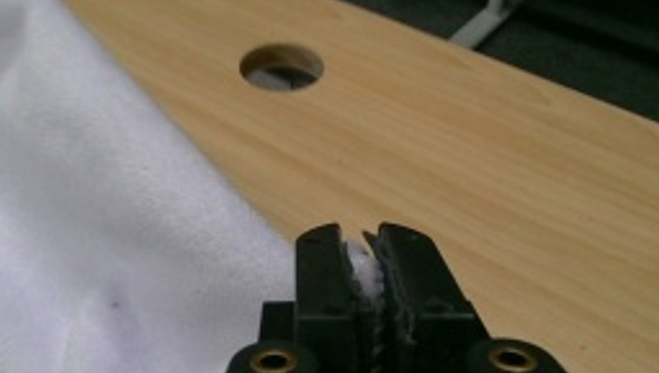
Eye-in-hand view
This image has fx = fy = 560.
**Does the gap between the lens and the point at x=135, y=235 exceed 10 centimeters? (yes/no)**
yes

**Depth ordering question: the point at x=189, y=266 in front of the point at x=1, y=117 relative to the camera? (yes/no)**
yes

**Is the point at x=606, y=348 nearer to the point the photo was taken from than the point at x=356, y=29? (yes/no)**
yes

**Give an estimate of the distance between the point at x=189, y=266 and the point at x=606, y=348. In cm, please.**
16.9 centimeters

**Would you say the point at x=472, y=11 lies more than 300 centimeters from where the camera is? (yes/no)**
no

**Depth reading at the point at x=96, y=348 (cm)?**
15.8 centimeters

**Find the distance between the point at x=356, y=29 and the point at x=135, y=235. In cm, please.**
25.2 centimeters

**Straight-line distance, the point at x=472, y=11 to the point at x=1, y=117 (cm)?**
158.4 centimeters

